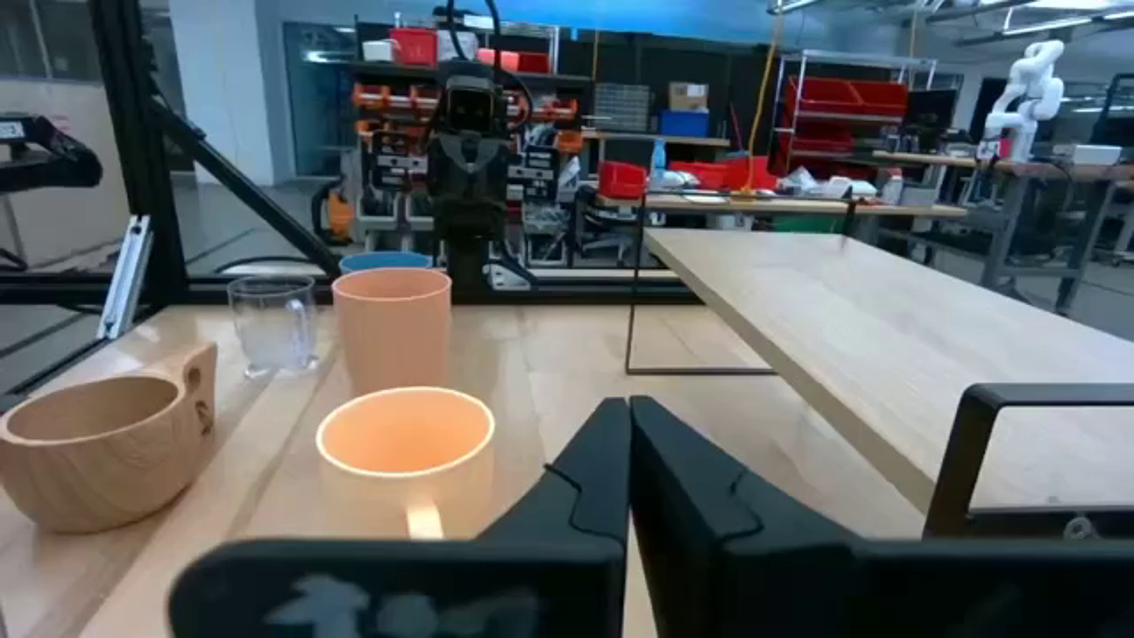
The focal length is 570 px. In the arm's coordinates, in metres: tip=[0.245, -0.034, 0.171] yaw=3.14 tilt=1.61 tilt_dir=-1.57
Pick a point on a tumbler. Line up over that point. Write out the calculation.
Tumbler: pixel (392, 326)
Going straight down, the gripper lands: below the image
Gap right in the image ≈ -0.115 m
Gap up in the image ≈ 0.236 m
Image right, in the arm's axes = (cos(yaw), sin(yaw)) = (cos(3.14), sin(3.14)) = (-1.000, 0.002)
Image up, in the arm's axes = (-sin(yaw), cos(yaw)) = (-0.002, -1.000)
Move = gap right × image right + gap up × image up = -0.115 × (-1.000, 0.002) + 0.236 × (-0.002, -1.000) = (0.115, -0.236) m
New position = tip + move = (0.245, -0.034) + (0.115, -0.236) = (0.360, -0.270) m
Length of the move = √(0.115² + (-0.236)²) = 0.263 m
Lined up before the move (within 0.02 m)? 0.263 ≥ 0.02, so no
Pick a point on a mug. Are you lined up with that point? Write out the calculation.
Mug: pixel (406, 454)
Going straight down, the gripper lands: below the image
Gap right in the image ≈ -0.095 m
Gap up in the image ≈ 0.185 m
Image right, in the arm's axes = (cos(yaw), sin(yaw)) = (cos(3.14), sin(3.14)) = (-1.000, 0.002)
Image up, in the arm's axes = (-sin(yaw), cos(yaw)) = (-0.002, -1.000)
Move = gap right × image right + gap up × image up = -0.095 × (-1.000, 0.002) + 0.185 × (-0.002, -1.000) = (0.095, -0.185) m
New position = tip + move = (0.245, -0.034) + (0.095, -0.185) = (0.340, -0.219) m
Length of the move = √(0.095² + (-0.185)²) = 0.208 m
Lined up (within 0.02 m)? 0.208 ≥ 0.02, so no
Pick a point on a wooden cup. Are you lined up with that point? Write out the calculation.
Wooden cup: pixel (107, 449)
Going straight down, the gripper lands: below the image
Gap right in the image ≈ -0.256 m
Gap up in the image ≈ 0.174 m
Image right, in the arm's axes = (cos(yaw), sin(yaw)) = (cos(3.14), sin(3.14)) = (-1.000, 0.002)
Image up, in the arm's axes = (-sin(yaw), cos(yaw)) = (-0.002, -1.000)
Move = gap right × image right + gap up × image up = -0.256 × (-1.000, 0.002) + 0.174 × (-0.002, -1.000) = (0.256, -0.175) m
New position = tip + move = (0.245, -0.034) + (0.256, -0.175) = (0.501, -0.209) m
Length of the move = √(0.256² + (-0.175)²) = 0.310 m
Lined up (within 0.02 m)? 0.310 ≥ 0.02, so no
